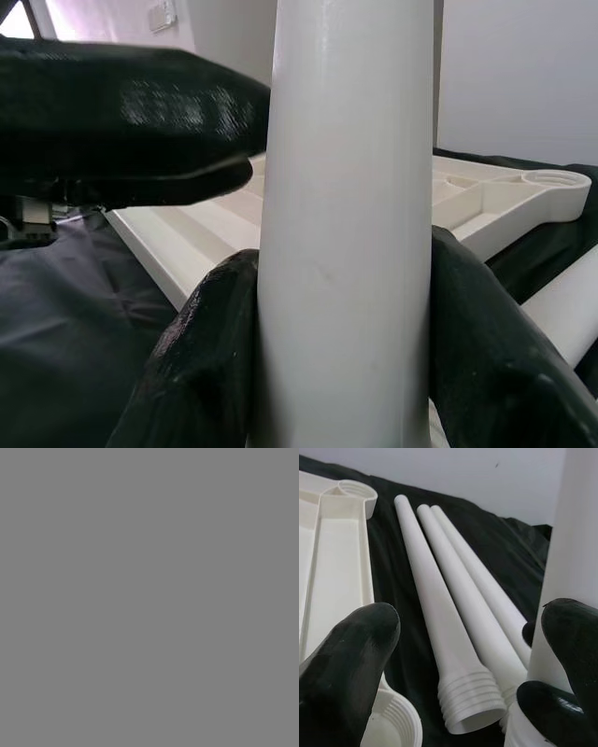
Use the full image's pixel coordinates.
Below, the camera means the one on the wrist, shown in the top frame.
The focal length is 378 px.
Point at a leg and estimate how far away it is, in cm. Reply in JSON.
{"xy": [347, 233], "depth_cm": 6.7}
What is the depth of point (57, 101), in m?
0.067
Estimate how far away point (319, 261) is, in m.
0.067
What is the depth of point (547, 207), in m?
0.289
